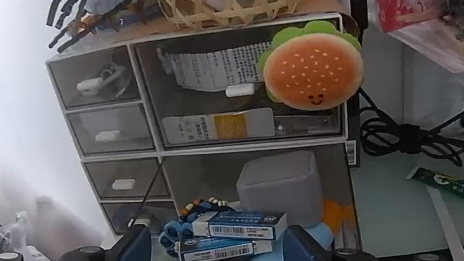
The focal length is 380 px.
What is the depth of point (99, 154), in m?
0.309
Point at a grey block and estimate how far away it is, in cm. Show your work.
Location: (285, 181)
Edge pixels: (240, 197), (321, 186)
Size in pixels = sqrt((321 - 240)^2 + (197 - 186)^2) = 82 px
Physical size: about 5.6 cm
Distance = focal length * physical size / size in pixels = 380 * 5.6 / 82 = 26.0 cm
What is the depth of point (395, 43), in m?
0.369
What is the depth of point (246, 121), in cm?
27.4
